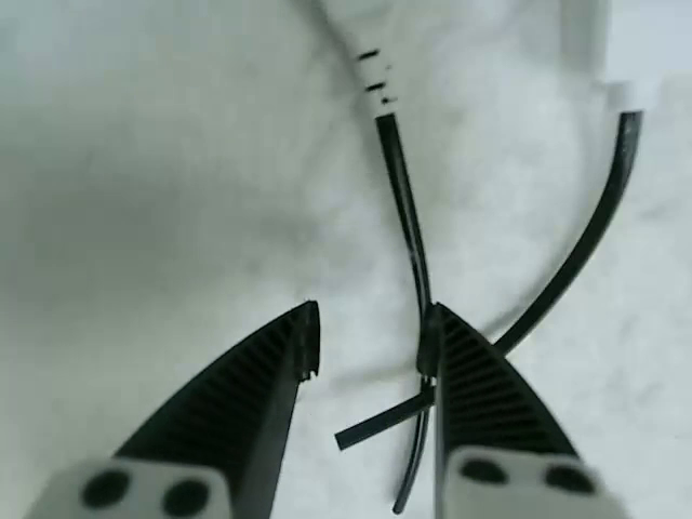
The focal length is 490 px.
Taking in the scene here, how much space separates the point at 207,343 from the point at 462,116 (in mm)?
99

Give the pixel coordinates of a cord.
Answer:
[406,216]

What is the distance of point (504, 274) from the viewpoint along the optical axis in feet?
0.49

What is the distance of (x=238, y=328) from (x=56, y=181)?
0.06 metres

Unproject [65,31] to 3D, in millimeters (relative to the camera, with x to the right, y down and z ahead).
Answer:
(-68, -55, 122)

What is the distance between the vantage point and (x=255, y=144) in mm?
134

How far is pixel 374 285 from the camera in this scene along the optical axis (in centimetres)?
14.6

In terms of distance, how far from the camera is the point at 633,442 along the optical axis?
0.17 m

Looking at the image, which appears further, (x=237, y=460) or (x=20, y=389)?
(x=20, y=389)

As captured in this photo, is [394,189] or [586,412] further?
[586,412]

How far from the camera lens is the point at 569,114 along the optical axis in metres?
0.14

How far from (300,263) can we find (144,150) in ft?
0.17

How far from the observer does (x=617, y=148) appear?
14.0cm

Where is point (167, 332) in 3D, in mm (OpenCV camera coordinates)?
(-51, 24, 145)

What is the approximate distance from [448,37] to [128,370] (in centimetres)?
13.2

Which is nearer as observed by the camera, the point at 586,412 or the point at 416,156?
the point at 416,156

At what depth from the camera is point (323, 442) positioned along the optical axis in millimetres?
157

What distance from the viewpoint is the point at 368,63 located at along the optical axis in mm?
132
